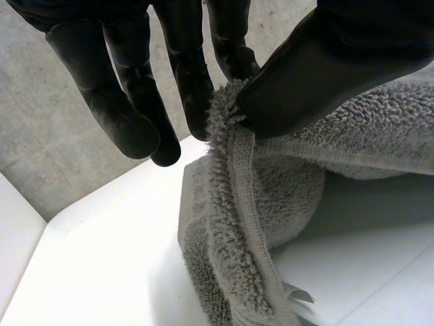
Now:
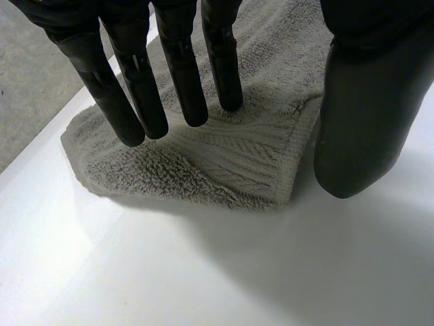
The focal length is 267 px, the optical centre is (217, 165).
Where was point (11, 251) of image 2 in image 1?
[164, 257]
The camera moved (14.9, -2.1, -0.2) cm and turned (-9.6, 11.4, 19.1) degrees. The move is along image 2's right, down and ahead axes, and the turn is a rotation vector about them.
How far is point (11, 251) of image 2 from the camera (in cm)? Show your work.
Same point in image 1: (164, 257)
Lens distortion: small
With the camera's turn undone = (164, 257) rotated by (9.6, -11.4, -19.1) degrees = (137, 234)
Disparity in x = 137 − 11 = 126 px
Pixels from centre = 137 − 217 = -80 px
Depth = (focal length × move right − pixels from centre × move ahead) / disparity = (267 × 14.9 − (-80) × (-0.2)) / 126 = (3978.3 − 16) / 126 = 3962.3 / 126 = 31.4 cm
